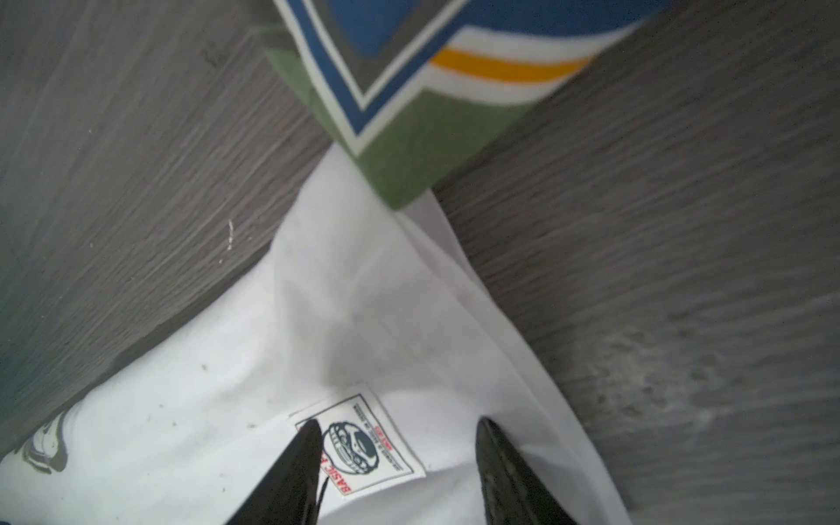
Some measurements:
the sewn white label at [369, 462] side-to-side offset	1.6 cm to the left
